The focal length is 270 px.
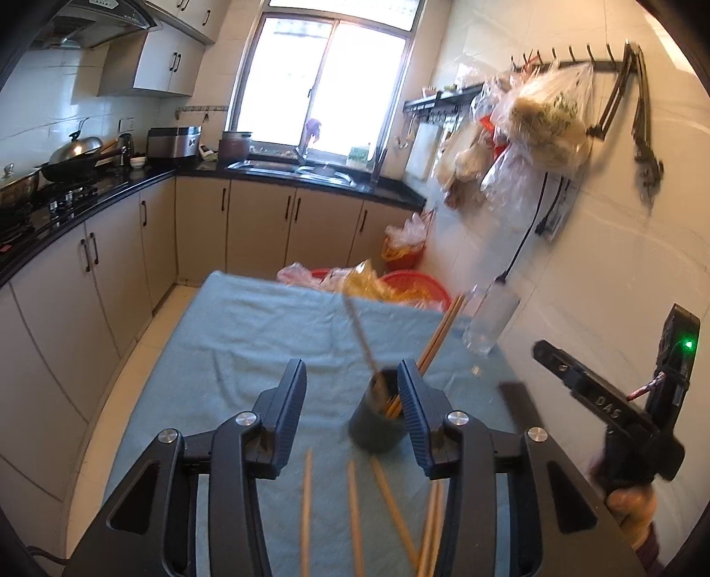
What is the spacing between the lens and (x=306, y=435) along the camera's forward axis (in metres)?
0.326

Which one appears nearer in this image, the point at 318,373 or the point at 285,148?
the point at 318,373

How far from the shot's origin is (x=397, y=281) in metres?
1.083

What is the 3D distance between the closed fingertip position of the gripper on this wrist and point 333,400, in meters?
0.286

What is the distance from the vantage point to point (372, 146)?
1782 millimetres

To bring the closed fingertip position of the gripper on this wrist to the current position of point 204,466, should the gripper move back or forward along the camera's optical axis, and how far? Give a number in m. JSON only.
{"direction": "back", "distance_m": 0.069}

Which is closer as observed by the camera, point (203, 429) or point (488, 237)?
point (203, 429)

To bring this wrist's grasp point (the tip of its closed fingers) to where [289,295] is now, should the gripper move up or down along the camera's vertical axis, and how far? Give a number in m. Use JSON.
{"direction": "up", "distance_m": 0.035}

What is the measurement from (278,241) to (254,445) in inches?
60.19

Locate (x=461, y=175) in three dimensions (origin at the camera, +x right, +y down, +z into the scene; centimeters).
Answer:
(41.2, -45.5, 90.6)

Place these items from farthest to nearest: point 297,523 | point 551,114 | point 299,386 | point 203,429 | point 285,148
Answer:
point 285,148 → point 551,114 → point 203,429 → point 297,523 → point 299,386

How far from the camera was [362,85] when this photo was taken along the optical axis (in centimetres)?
154.5

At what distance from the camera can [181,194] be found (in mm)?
1255

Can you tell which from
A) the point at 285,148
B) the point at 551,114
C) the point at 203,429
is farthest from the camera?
the point at 285,148

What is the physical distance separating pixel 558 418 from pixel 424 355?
486mm

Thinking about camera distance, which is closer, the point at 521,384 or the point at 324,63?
the point at 521,384

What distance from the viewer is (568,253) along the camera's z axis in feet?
1.723

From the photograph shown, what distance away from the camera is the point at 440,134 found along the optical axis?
1.268m

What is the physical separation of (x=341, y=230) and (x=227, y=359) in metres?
1.211

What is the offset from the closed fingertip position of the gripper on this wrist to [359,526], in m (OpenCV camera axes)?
(0.007, 0.232, 0.102)

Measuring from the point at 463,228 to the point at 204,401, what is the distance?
3.497ft

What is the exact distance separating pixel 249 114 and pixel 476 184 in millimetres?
1684

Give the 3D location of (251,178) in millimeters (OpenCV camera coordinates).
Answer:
(-539, -623, 1284)

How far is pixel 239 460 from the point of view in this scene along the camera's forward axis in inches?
2.34

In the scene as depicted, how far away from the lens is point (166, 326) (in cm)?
126.2

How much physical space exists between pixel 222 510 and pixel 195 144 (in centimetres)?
177.1

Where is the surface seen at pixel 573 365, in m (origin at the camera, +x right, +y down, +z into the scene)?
(0.167, 0.053, 0.151)
